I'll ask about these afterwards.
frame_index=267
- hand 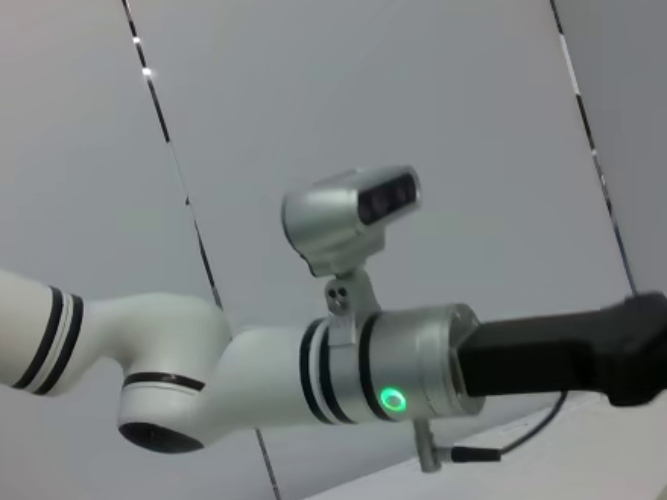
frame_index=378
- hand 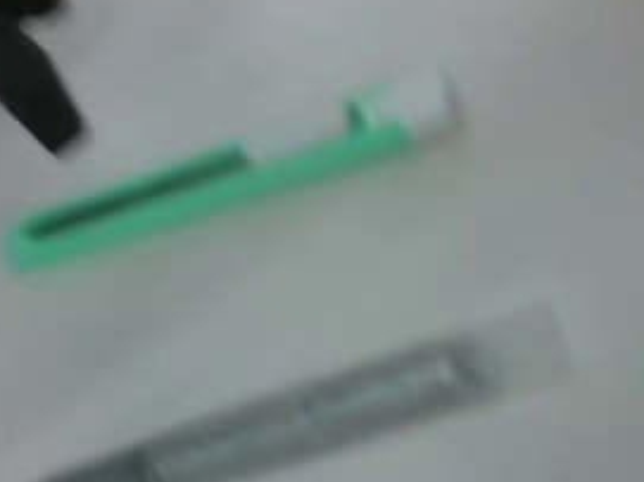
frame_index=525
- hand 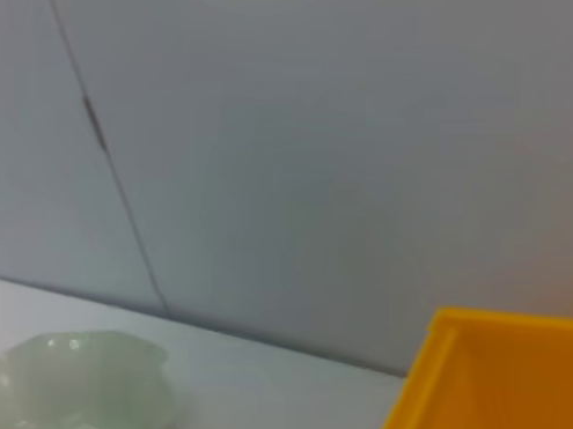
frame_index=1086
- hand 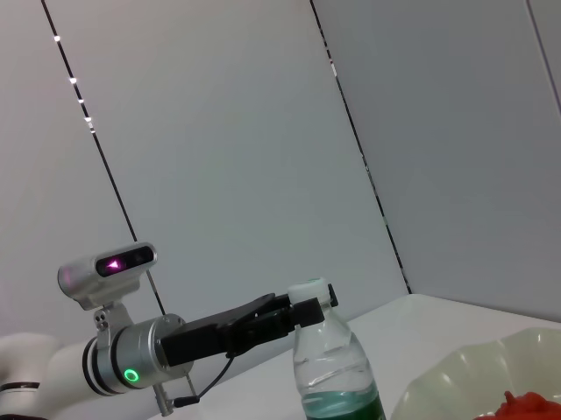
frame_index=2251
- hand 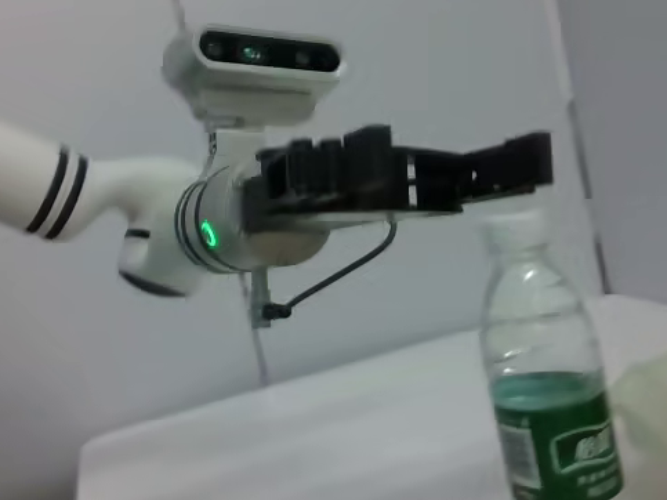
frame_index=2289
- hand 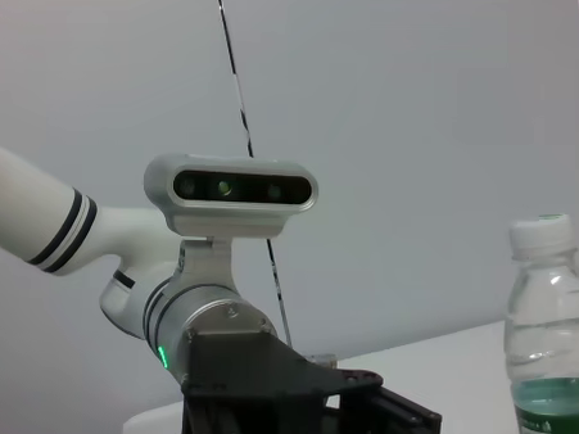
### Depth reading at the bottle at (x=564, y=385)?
Around 395 mm

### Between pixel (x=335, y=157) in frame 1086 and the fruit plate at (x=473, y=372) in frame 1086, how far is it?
Around 486 mm

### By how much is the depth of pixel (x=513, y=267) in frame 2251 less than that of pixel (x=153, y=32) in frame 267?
441 mm

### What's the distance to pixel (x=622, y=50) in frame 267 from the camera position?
Around 861 mm

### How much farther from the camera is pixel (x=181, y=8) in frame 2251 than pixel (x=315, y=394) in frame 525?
338 mm

